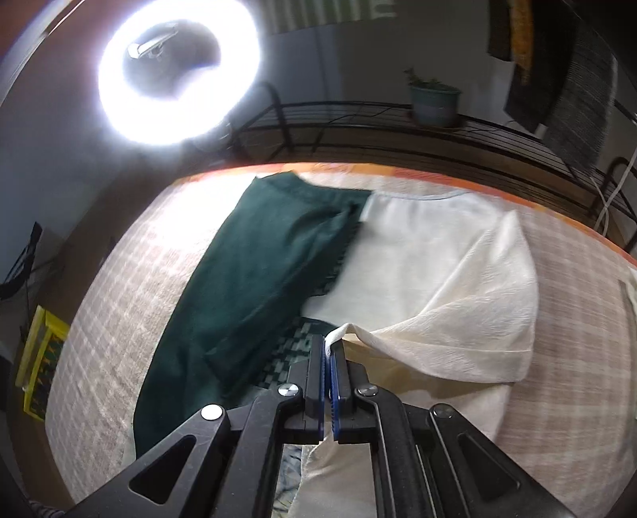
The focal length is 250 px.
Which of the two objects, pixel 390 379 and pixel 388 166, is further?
pixel 388 166

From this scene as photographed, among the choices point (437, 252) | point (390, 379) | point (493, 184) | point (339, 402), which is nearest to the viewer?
point (339, 402)

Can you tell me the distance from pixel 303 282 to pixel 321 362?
0.316 feet

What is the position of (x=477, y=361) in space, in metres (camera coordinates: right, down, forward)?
(0.107, 0.060, 0.136)

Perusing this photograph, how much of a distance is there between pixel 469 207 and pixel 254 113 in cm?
82.3

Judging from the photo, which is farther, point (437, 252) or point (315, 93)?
point (315, 93)

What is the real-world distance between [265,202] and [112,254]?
34.4 cm

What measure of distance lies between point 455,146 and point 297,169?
834mm

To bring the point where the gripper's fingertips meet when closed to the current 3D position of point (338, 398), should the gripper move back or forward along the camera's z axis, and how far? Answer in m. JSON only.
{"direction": "back", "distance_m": 0.048}

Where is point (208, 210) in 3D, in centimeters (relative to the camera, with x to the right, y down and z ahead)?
(-15.4, -8.8, 30.4)

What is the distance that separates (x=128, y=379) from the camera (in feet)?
0.65

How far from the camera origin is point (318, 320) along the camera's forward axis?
0.19m

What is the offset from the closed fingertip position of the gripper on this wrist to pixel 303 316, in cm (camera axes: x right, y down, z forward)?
(-1.5, -0.4, 6.2)

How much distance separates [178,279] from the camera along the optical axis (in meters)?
0.25

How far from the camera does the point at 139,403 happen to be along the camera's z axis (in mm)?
160

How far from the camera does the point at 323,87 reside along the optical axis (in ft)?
3.18

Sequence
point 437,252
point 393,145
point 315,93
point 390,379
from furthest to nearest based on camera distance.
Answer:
point 315,93, point 393,145, point 437,252, point 390,379

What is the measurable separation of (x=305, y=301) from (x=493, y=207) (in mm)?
219

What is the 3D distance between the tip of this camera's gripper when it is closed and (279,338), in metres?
0.07

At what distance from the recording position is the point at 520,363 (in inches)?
4.95

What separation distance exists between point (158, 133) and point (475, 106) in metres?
1.20

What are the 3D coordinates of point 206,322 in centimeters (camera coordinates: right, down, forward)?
(-10.5, 4.4, 20.5)

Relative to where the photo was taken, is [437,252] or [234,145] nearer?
[437,252]

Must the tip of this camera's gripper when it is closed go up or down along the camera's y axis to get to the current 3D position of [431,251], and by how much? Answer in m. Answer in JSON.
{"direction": "up", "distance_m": 0.057}

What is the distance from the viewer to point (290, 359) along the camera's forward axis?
17.5 cm

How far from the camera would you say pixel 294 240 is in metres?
0.23

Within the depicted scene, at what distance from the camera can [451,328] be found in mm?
152
